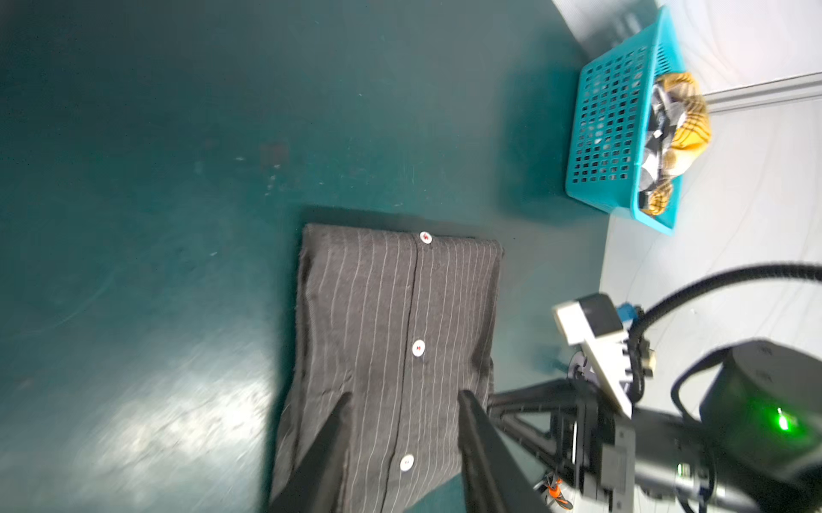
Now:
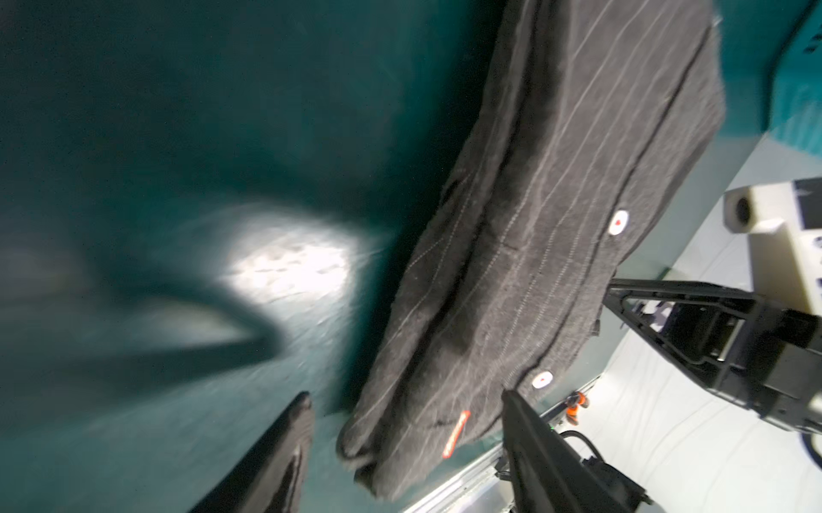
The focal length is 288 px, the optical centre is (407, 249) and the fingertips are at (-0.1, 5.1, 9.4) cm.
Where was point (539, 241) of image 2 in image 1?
[363, 375]
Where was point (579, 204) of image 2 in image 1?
[377, 350]
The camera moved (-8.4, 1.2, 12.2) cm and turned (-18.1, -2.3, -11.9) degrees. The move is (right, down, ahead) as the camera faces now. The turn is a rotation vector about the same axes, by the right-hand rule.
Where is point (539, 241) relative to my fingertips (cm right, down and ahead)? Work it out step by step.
Match in image 1: (363, 375)
Lens distortion: small
Corrected for the turn = (363, 375) rotated by (18.1, 2.3, 11.9) degrees = (364, 268)
Disparity in x = 364 - 539 = -175 px
Pixels from centre = 364 - 407 = -43 px
Depth = (focal length × move right - pixels from centre × move ahead) / disparity = (288 × (-8.4) - (-43) × 12.2) / (-175) = (-2419.2 - (-524.6)) / (-175) = -1894.6 / (-175) = 10.8 cm
Right of the camera = (x - centre x) × depth / focal length = (539 - 407) × 10.8 / 288 = 5.0 cm
Down from the camera = (y - centre y) × depth / focal length = (241 - 249) × 10.8 / 288 = -0.3 cm
From the fingertips = (right, down, depth) - fingertips = (5.0, -0.3, 10.8) - (-0.1, 5.1, 9.4) = (5.1, -5.4, 1.4) cm
Between the fingers? no
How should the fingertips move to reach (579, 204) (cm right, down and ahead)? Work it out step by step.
Match in image 1: (377, 350)
Lens distortion: small
Corrected for the turn = (377, 350) rotated by (18.1, 2.3, 11.9) degrees = (380, 249)
Disparity in x = 380 - 579 = -199 px
Pixels from centre = 380 - 407 = -27 px
Depth = (focal length × move right - pixels from centre × move ahead) / disparity = (288 × (-8.4) - (-27) × 12.2) / (-199) = (-2419.2 - (-329.4)) / (-199) = -2089.8 / (-199) = 10.5 cm
Right of the camera = (x - centre x) × depth / focal length = (579 - 407) × 10.5 / 288 = 6.3 cm
Down from the camera = (y - centre y) × depth / focal length = (204 - 249) × 10.5 / 288 = -1.6 cm
From the fingertips = (right, down, depth) - fingertips = (6.3, -1.6, 10.5) - (-0.1, 5.1, 9.4) = (6.4, -6.7, 1.1) cm
Between the fingers? no
